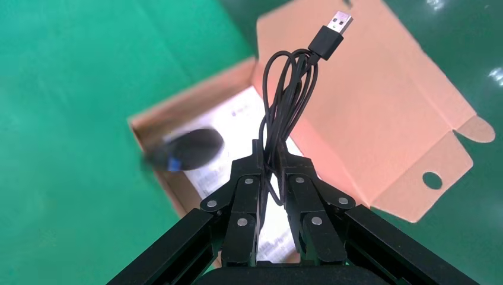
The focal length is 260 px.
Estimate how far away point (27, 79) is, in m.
0.33
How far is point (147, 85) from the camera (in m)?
0.36
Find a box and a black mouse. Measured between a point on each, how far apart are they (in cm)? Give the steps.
Box: pixel (387, 110), depth ≈ 35.9 cm
Black mouse: pixel (182, 154), depth ≈ 32.6 cm
Offset in the image plane ≈ 28.2 cm
Depth offset = 35.9 - 32.6 = 3.3 cm
Distance = sqrt(offset in the image plane^2 + depth offset^2) = sqrt(28.2^2 + 3.3^2) = 28.4 cm
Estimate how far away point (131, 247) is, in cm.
28.5
